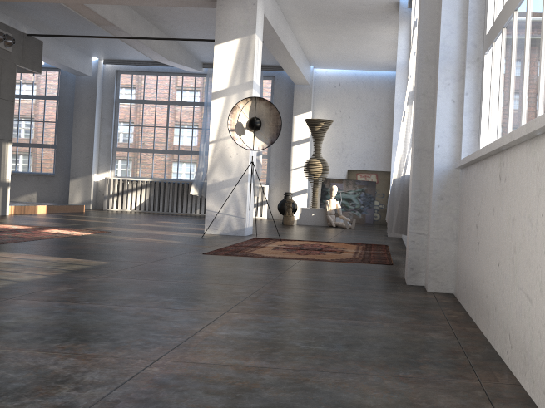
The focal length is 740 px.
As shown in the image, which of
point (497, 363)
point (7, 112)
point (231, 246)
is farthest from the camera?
point (7, 112)

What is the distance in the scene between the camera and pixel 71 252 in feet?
21.9

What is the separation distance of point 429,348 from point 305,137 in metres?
16.2

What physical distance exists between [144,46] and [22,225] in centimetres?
612

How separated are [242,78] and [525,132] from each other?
27.6 ft

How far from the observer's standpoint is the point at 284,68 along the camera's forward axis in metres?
16.5

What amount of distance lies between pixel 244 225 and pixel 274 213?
8.96 m

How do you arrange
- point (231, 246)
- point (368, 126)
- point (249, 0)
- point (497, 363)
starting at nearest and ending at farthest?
point (497, 363), point (231, 246), point (249, 0), point (368, 126)

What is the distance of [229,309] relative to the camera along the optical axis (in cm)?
377

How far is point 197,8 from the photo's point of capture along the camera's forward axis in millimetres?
13678

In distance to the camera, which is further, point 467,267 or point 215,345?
point 467,267

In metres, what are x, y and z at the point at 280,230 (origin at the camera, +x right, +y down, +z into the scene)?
(0.15, 0.46, 12.72)

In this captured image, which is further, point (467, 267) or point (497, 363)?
point (467, 267)

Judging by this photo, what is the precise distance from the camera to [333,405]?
2.09m

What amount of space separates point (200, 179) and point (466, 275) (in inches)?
604

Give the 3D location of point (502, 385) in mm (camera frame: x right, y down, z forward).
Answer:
(753, 598, 2374)

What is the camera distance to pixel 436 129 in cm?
482

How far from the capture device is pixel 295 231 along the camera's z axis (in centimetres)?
1267

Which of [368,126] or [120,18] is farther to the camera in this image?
[368,126]

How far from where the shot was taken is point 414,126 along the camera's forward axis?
521 centimetres

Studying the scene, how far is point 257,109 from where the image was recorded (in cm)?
1006

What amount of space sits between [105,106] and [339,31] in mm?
8009

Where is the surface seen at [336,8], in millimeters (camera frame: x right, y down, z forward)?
(1133, -3468, 12965)
